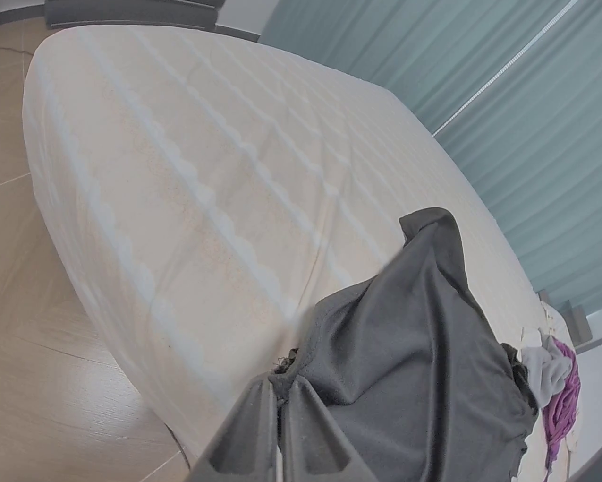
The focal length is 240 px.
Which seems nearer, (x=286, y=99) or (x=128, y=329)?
(x=128, y=329)

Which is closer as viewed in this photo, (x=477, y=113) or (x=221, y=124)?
(x=221, y=124)

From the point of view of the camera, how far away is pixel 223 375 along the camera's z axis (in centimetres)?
13.8

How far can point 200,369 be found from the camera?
136mm

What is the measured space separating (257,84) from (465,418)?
55.8 cm

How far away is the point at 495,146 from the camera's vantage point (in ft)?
4.03

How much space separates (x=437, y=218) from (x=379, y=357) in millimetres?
246

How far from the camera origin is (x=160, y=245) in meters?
0.15

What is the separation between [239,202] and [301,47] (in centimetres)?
209.3

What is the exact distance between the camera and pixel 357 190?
331 mm

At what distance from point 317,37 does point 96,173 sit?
81.74 inches

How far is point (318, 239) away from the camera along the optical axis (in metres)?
0.24

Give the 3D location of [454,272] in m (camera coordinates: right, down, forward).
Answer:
(0.243, 0.047, 0.351)

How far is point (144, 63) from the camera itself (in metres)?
0.23

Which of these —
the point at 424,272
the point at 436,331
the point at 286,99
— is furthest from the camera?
the point at 286,99

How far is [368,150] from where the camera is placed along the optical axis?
441mm

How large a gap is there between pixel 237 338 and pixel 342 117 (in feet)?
1.51

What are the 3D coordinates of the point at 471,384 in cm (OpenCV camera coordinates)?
(24.1, 19.5, 27.0)

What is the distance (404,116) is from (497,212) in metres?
0.97

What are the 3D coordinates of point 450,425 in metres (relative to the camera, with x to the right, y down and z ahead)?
(0.154, 0.180, 0.186)

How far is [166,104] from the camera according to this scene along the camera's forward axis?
21.8 centimetres

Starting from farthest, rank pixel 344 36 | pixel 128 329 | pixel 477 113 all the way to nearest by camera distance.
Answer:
pixel 344 36
pixel 477 113
pixel 128 329

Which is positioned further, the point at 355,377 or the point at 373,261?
the point at 373,261
